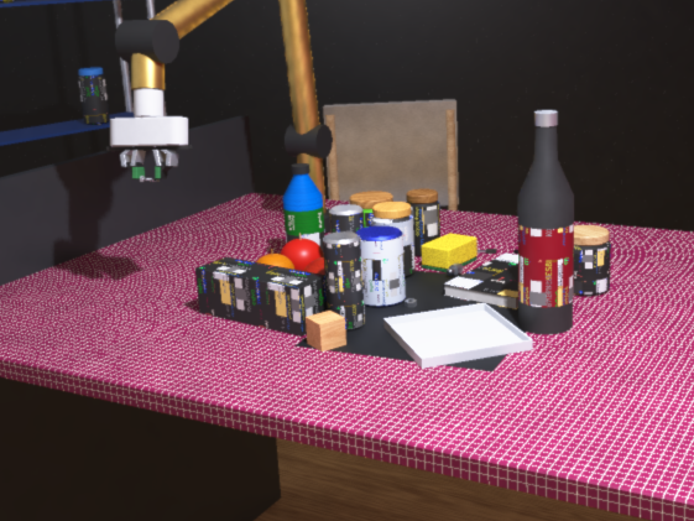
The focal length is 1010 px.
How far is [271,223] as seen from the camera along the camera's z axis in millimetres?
2044

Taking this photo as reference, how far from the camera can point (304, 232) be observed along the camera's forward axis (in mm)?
1699

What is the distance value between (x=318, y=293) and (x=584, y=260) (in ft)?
1.319

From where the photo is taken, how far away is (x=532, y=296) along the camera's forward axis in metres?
1.368

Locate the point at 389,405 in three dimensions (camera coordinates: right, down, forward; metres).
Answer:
(0.050, 0.171, 1.193)

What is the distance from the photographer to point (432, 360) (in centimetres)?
129.2

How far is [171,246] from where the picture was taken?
1.916 m

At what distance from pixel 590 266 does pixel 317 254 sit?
1.442 feet

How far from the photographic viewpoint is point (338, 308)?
142.3 cm

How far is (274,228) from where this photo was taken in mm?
2006

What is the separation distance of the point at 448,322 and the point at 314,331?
19.9cm

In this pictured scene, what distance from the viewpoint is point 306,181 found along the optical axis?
1.693 m

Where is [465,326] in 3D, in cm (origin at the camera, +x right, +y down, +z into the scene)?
(16.7, 9.3, 141.8)

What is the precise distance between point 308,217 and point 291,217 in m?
0.029

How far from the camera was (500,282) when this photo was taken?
1.542 meters

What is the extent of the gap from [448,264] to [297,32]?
517 millimetres

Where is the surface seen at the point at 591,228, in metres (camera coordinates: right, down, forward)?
(0.375, -0.049, 1.529)
